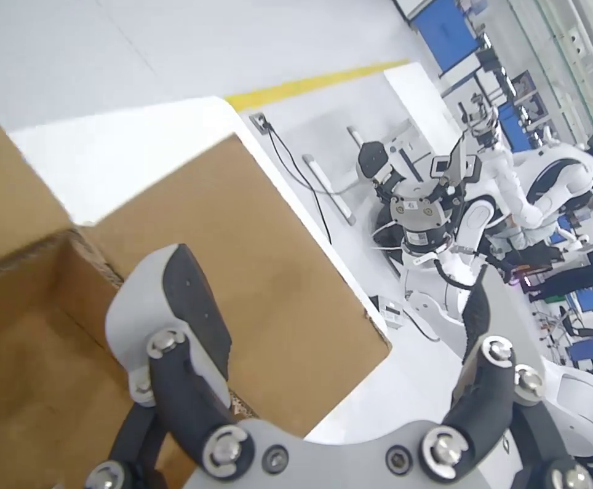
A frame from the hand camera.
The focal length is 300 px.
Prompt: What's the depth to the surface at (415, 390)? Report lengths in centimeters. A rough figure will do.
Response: 159

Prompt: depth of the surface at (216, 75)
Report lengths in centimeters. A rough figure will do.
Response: 156

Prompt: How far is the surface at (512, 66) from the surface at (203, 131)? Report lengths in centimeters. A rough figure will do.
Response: 681

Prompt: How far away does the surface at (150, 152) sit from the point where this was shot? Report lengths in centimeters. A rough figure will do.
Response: 44

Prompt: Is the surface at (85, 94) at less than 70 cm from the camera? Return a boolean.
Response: false

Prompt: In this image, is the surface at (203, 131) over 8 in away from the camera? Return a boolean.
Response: true

